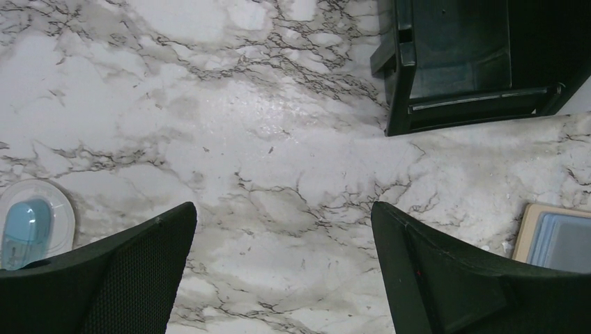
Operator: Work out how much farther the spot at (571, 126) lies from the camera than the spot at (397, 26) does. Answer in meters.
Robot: 0.078 meters
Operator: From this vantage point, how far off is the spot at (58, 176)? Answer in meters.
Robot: 0.266 meters
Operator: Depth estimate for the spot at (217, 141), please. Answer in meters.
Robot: 0.257 meters
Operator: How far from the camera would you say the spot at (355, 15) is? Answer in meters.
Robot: 0.240 meters
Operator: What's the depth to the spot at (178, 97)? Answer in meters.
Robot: 0.254 meters
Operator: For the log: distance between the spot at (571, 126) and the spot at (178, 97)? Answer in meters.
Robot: 0.324 meters
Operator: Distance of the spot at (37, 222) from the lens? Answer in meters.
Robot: 0.256 meters
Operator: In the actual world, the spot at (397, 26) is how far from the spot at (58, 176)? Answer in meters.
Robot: 0.299 meters
